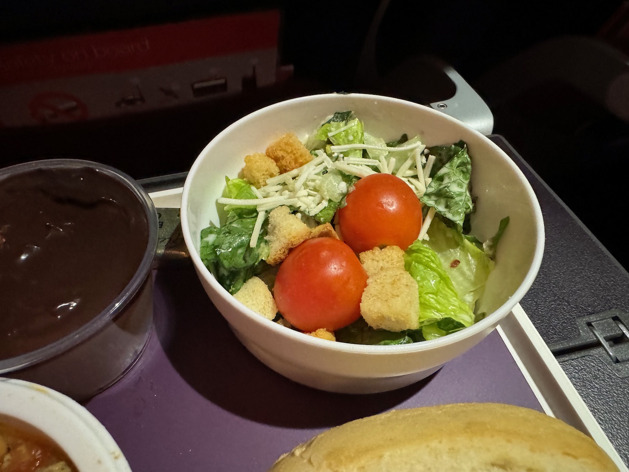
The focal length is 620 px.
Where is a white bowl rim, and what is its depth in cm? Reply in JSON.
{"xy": [364, 347], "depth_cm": 16.6}
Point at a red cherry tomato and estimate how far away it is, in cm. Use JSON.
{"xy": [319, 285], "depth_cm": 18.6}
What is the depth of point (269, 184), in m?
0.225
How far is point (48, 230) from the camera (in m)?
0.205
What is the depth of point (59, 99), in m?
0.264
